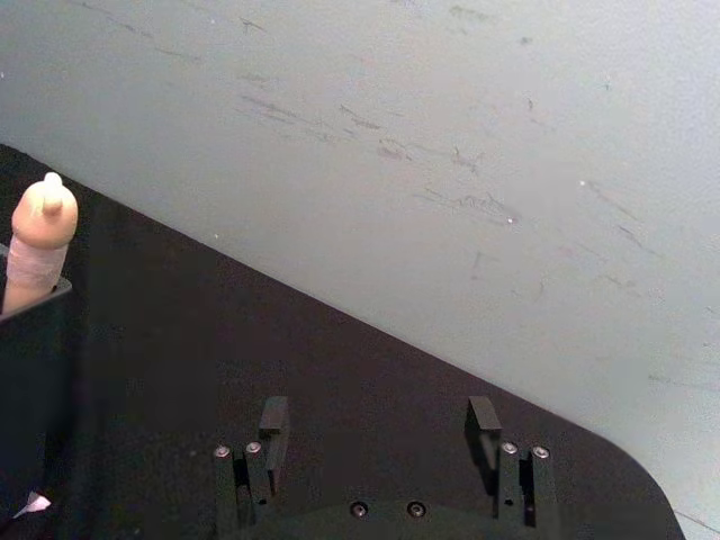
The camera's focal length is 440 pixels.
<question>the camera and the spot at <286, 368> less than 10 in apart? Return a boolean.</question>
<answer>false</answer>
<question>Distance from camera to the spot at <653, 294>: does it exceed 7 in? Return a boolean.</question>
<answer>true</answer>
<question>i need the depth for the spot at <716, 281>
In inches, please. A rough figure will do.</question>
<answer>14 in</answer>
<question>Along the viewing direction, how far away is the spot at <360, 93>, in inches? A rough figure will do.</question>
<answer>15 in</answer>
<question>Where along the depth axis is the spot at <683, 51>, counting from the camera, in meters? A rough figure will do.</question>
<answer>0.31 m</answer>
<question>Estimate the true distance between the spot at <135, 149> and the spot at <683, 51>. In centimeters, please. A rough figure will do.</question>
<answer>49 cm</answer>
